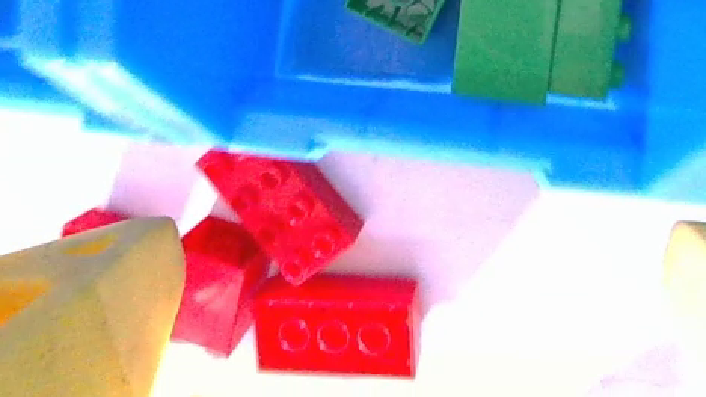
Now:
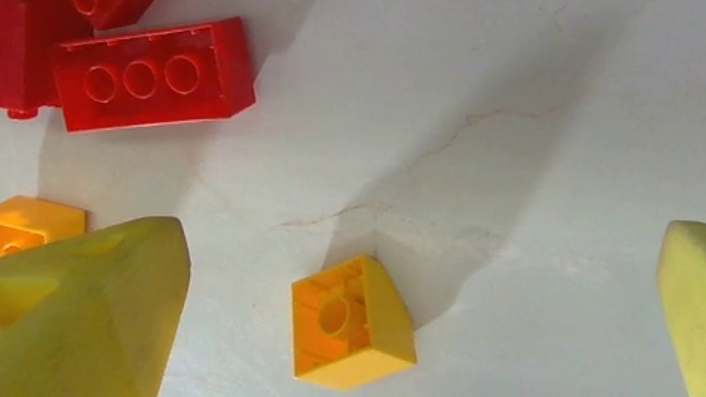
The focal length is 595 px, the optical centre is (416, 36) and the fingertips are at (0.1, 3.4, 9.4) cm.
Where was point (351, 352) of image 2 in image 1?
out of view
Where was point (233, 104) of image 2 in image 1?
[413, 366]
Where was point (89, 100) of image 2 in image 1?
[282, 346]
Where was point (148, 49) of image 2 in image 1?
[346, 313]
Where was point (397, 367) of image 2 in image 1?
out of view
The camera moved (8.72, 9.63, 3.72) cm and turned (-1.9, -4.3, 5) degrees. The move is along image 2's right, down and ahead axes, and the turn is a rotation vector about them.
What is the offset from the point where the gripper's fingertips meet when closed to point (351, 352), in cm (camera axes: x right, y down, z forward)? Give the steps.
Match in image 1: out of view, so can't triangulate
Estimated depth ≈ 19.0 cm
Right of the camera = (x - centre x) · depth / focal length = (351 - 416) · 19.0 / 595 = -2.1 cm
Down from the camera = (y - centre y) · depth / focal length = (352 - 36) · 19.0 / 595 = 10.1 cm
From the fingertips = (right, down, depth) - fingertips = (-2.1, 10.1, 19.0) - (0.1, 3.4, 9.4) = (-2.2, 6.7, 9.6) cm
If I closed now, would that point be between the fingertips? no
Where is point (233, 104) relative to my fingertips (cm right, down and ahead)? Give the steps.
Match in image 1: (413, 366)
Lens distortion: small
Without the rotation = (413, 366) rotated by (1.9, 4.3, -5) degrees = (485, 339)
Disparity in x = 485 - 233 = 252 px
Pixels from centre = 485 - 416 = 69 px
Depth = (focal length · move right - pixels from centre · move ahead) / disparity = (595 · 8.72 - 69 · 3.72) / 252 = (5188.4 - 256.68) / 252 = 4931.72 / 252 = 19.6 cm
Right of the camera = (x - centre x) · depth / focal length = (233 - 416) · 19.6 / 595 = -6.0 cm
Down from the camera = (y - centre y) · depth / focal length = (104 - 36) · 19.6 / 595 = 2.2 cm
From the fingertips = (right, down, depth) - fingertips = (-6.0, 2.2, 19.6) - (0.1, 3.4, 9.4) = (-6.1, -1.2, 10.2) cm
If I closed now, would that point be between the fingertips? no
